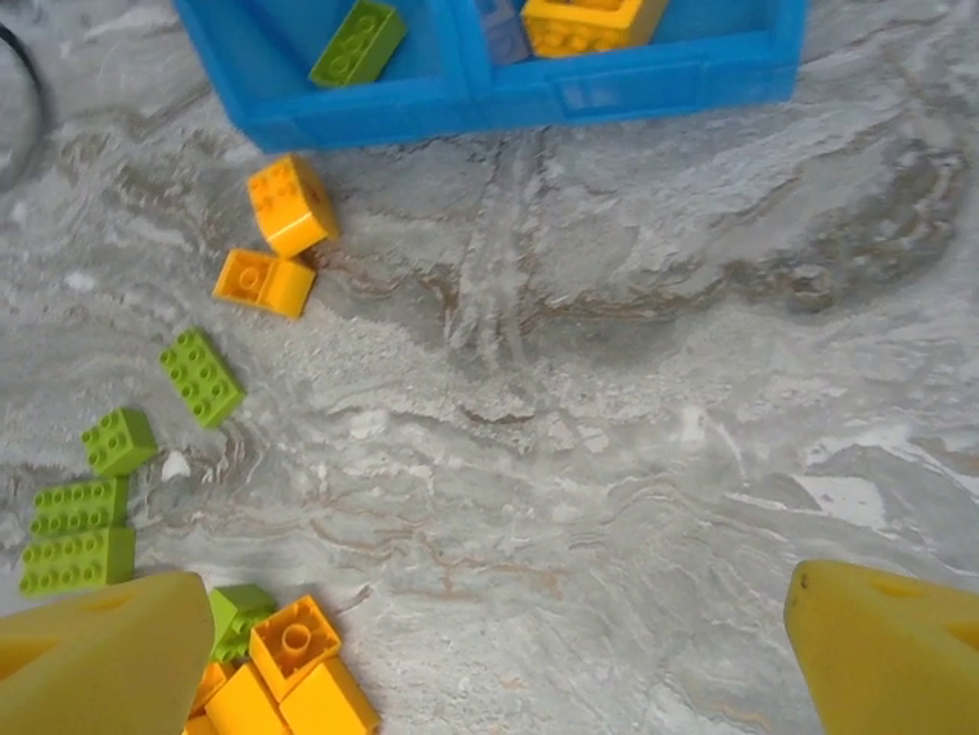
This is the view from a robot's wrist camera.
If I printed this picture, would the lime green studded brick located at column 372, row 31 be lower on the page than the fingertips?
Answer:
No.
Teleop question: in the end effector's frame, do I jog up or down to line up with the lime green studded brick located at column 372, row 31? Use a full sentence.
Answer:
To aim directly at the lime green studded brick located at column 372, row 31, the end effector must shift, in its own frame, up.
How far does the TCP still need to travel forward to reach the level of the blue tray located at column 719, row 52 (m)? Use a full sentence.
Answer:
In the pointing direction, the distance still to close between the jaws and the blue tray located at column 719, row 52 is 0.229 m.
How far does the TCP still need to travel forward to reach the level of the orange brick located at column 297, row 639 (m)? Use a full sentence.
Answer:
In the pointing direction, the distance still to close between the jaws and the orange brick located at column 297, row 639 is 0.141 m.
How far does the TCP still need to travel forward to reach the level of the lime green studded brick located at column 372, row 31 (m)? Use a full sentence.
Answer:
In the pointing direction, the distance still to close between the jaws and the lime green studded brick located at column 372, row 31 is 0.366 m.
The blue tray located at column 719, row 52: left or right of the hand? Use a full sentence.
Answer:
To grasp the blue tray located at column 719, row 52, the jaws have to slide right.
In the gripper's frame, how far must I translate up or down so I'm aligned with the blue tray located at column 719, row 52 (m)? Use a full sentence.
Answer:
For the arm to point straight at the blue tray located at column 719, row 52, its up/down shift in the gripper's own frame is 0.086 m up.
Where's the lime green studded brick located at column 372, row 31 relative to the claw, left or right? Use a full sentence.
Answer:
To center on the lime green studded brick located at column 372, row 31, the arm must translate left.
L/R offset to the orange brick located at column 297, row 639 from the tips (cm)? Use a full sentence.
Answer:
The lateral move that lines the hand up with the orange brick located at column 297, row 639 is 9.7 cm to the left.
